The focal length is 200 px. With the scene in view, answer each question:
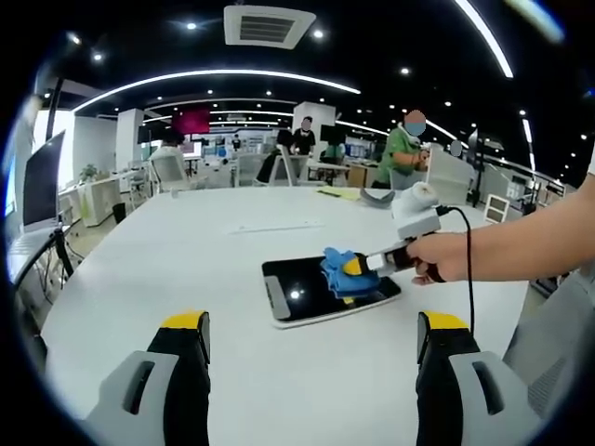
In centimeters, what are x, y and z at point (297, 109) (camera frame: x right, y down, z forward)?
(-32.0, -369.6, 537.9)

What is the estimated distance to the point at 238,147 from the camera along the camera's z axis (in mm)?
5479

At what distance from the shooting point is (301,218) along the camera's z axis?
25.77 inches

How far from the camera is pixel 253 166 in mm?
2749

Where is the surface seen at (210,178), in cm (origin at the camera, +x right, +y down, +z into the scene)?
(-132.9, -66.0, 239.8)

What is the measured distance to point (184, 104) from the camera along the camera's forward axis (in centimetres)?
430.4

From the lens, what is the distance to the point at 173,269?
0.322 m

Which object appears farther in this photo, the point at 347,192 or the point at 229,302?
the point at 347,192

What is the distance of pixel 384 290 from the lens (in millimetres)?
325

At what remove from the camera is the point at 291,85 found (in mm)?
4409

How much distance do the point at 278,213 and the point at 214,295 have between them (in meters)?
0.431

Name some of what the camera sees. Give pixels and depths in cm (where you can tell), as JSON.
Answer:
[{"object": "round white worktop", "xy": [167, 269], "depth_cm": 31.9}, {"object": "dark rectangular mirror", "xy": [297, 290]}]

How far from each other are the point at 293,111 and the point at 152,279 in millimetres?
6794

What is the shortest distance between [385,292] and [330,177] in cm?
448.1

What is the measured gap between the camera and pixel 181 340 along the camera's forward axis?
6.8 centimetres

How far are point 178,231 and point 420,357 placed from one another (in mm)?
593

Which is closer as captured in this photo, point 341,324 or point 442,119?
point 341,324

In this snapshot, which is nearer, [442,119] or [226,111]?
[442,119]
